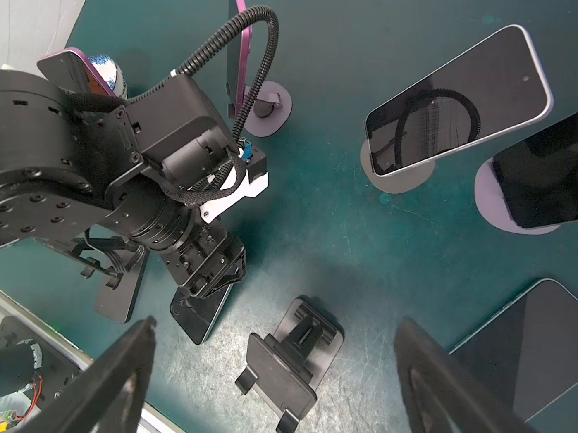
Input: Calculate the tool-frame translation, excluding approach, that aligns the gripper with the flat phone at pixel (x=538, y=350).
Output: 257 millimeters to the right, 170 millimeters down
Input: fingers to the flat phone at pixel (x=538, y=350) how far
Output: 327 millimeters
